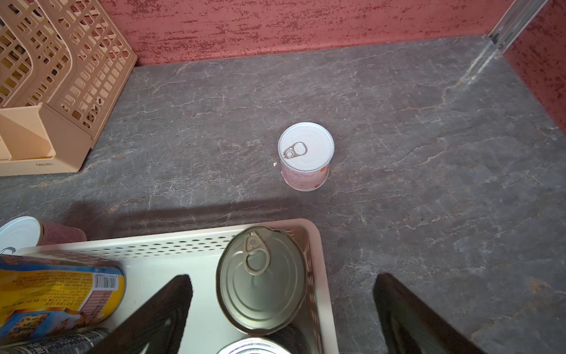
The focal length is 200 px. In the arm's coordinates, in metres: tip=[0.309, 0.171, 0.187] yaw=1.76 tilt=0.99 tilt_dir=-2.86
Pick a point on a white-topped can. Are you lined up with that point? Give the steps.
White-topped can: pixel (305, 146)
Where the gripper would land if lowered vertically: (291, 290)
Error right in the image ~ 0.018 m
Error up in the image ~ 0.160 m
Image right, in the arm's axes = (cos(yaw), sin(yaw)) = (cos(1.76), sin(1.76)) = (-0.188, 0.982)
Image up, in the arm's axes = (-sin(yaw), cos(yaw)) = (-0.982, -0.188)
Move = error right * image right + error up * image up = 0.018 * (-0.188, 0.982) + 0.160 * (-0.982, -0.188) = (-0.161, -0.012) m
Target = tip + move = (0.309, 0.171) + (-0.161, -0.012) = (0.148, 0.159) m
Length of the move = sqrt((-0.161)**2 + (-0.012)**2) = 0.161 m
Lined up (within 0.02 m)? 0.161 >= 0.02, so no
